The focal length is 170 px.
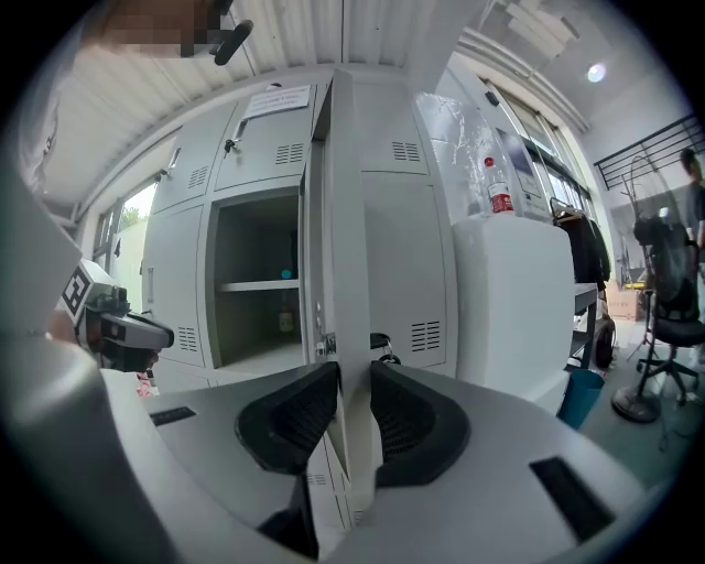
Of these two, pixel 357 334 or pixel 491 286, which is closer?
pixel 357 334

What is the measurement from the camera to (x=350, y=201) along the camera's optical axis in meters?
0.109

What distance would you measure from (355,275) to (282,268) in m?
0.617

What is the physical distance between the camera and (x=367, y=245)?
33.3 centimetres

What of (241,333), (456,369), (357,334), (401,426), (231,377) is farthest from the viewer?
(241,333)

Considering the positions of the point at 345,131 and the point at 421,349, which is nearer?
the point at 345,131

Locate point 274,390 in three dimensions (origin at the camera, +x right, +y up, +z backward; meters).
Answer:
(-0.034, -0.048, -0.061)

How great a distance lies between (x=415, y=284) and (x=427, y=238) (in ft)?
0.350

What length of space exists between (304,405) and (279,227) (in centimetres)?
61.7

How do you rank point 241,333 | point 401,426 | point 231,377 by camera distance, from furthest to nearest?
point 241,333
point 231,377
point 401,426

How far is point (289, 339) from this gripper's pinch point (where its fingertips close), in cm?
55.0

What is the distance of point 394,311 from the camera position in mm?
330

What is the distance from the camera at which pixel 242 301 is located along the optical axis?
48.0 cm

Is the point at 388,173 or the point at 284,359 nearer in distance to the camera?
the point at 388,173

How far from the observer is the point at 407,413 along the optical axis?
67mm

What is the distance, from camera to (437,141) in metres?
0.478

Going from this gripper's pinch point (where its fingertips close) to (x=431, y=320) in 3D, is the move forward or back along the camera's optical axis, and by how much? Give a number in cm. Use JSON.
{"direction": "forward", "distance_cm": 22.6}

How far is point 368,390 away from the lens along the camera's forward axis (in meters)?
0.105

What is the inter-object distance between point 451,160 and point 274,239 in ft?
2.471

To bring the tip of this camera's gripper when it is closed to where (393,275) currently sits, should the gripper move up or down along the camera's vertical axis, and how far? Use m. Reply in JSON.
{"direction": "up", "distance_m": 0.065}

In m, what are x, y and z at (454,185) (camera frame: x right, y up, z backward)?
(0.358, 0.341, -0.489)

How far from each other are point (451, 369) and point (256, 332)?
63.0 centimetres

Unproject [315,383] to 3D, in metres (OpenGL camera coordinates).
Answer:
(-0.021, -0.056, -0.082)

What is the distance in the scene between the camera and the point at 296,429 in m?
0.062

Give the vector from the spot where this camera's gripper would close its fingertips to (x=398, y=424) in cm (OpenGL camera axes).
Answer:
(3.1, -2.4, 3.4)

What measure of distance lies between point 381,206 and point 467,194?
382mm

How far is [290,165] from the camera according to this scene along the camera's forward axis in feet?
1.110
